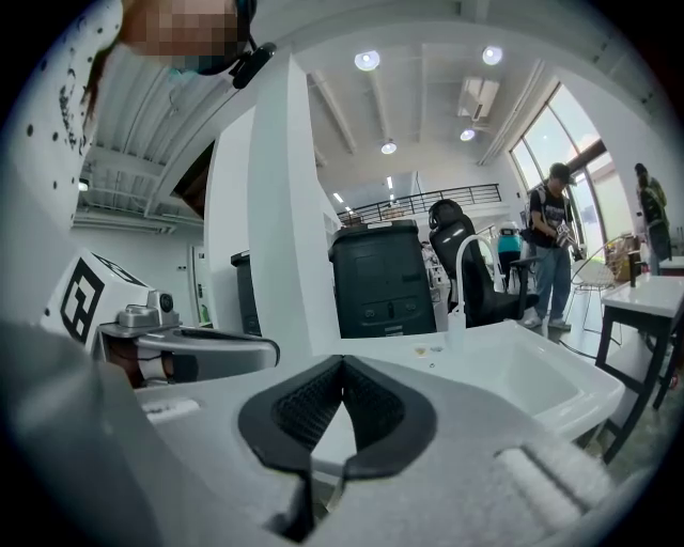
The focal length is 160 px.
> between the point at [235, 234] and the point at [362, 188] which is further from camera
The point at [362, 188] is the more distant one.
> between the point at [386, 167] and the point at [434, 338] which is further from camera
The point at [386, 167] is the more distant one.
> between the point at [467, 265] and the point at [299, 343] which is further from camera
The point at [467, 265] is the more distant one.
> Judging from the image, how far is the point at [434, 338] from the point at [362, 188]?
approx 246.5 inches
> please estimate depth for the point at [437, 362]
Estimated at 16.5 inches.
> Tell me how far it is between the point at [235, 234] and the point at [437, 362].
About 61.5 inches, straight-line.
> In three-dimensional space, how far apart are the point at [386, 167] and the point at [299, 343]?
Looks like 253.5 inches.
